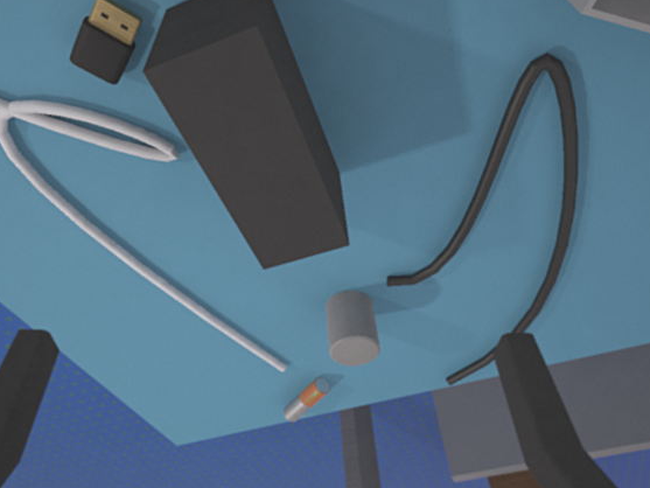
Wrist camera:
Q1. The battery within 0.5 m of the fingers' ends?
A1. Yes

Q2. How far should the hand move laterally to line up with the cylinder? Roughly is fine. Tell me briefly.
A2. Roughly 0.04 m to the right for the cylinder.

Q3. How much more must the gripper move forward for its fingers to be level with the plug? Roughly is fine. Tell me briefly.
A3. Something like 0.14 m.

